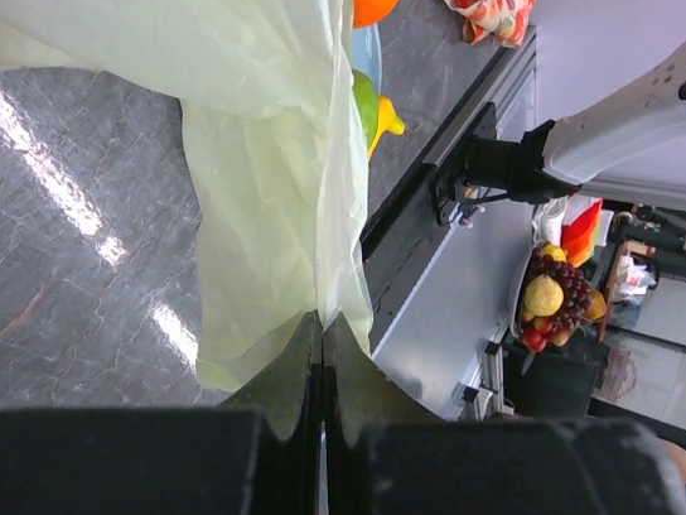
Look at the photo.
(1) Find how much deeper the point at (412, 85) is than the point at (73, 260) in this image. Report lengths in centimetres.
Solution: ~26.2 centimeters.
(2) Length of the straight line joining the point at (412, 85) and the point at (590, 216) (centimetres)?
Solution: ~77.6 centimeters.
(3) Compare the depth of the point at (92, 120) and the point at (173, 289). Which is farther?
Solution: The point at (173, 289).
(4) Tell which is farther away: the point at (535, 162) or the point at (590, 216).
Solution: The point at (590, 216).
(5) At what distance from the camera does the point at (534, 215) appear (centimetres)?
Solution: ~107.8 centimeters.
